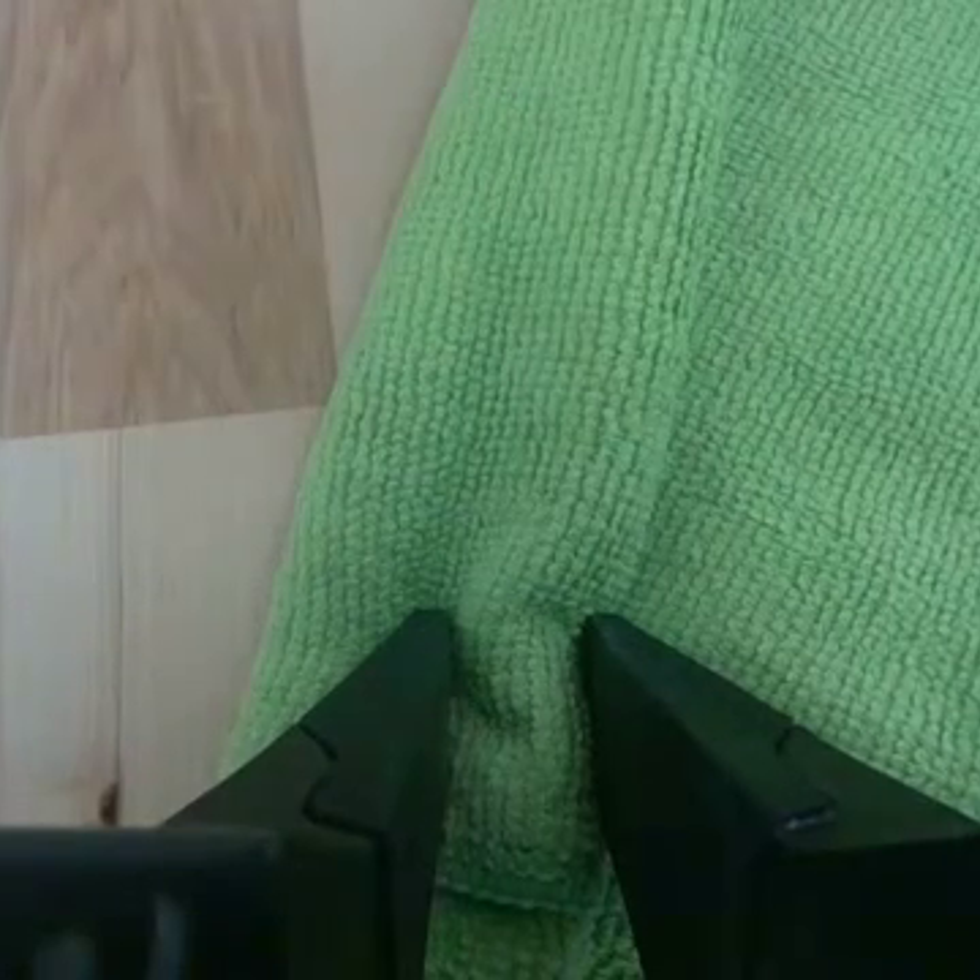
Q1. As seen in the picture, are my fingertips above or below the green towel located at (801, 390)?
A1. below

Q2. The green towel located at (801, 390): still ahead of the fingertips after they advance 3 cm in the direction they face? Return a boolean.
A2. false

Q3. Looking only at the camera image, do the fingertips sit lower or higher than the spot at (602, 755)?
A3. higher

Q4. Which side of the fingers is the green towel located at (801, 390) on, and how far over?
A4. right 39 mm

